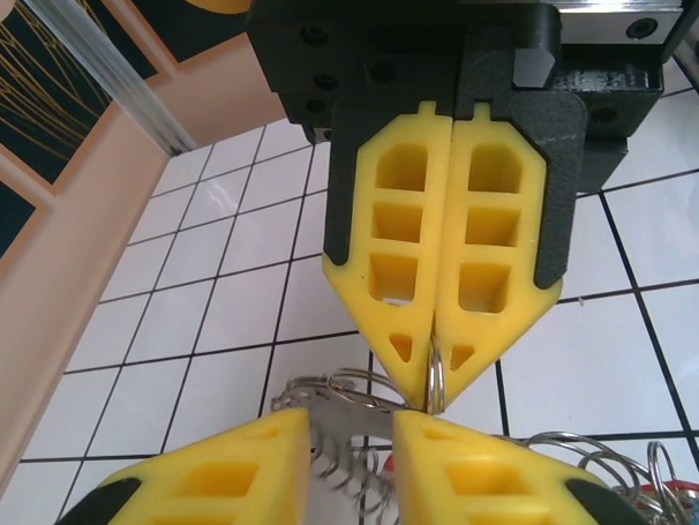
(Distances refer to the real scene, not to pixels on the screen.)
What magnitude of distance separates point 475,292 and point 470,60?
0.166ft

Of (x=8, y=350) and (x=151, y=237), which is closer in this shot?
(x=8, y=350)

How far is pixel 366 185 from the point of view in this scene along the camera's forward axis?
0.326 ft

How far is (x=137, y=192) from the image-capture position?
2.457 ft

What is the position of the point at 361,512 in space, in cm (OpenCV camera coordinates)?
(0.8, 16.6, 30.1)

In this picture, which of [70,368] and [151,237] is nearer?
[70,368]

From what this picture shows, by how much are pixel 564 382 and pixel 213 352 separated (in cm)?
31.9

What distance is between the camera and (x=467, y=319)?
9.6 centimetres

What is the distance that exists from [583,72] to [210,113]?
776 mm

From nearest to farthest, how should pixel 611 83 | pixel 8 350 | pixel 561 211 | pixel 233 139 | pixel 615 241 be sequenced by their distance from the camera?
pixel 561 211
pixel 611 83
pixel 615 241
pixel 8 350
pixel 233 139

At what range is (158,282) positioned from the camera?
57.1 centimetres

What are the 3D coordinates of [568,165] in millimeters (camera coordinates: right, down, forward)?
(44, -20, 92)

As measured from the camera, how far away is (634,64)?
11.4cm

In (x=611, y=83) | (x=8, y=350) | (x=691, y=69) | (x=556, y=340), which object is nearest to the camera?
(x=611, y=83)

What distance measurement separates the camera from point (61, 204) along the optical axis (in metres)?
0.627

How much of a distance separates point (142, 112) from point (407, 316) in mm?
821

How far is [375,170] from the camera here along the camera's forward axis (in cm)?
9.9

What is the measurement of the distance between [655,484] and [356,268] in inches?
9.19

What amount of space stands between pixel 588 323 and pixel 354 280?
280mm

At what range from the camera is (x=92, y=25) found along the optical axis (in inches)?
26.90

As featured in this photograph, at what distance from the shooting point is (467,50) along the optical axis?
0.315 feet

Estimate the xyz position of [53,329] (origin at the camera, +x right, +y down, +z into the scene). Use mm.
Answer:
(-382, 86, 581)

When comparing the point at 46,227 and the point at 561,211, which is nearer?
the point at 561,211
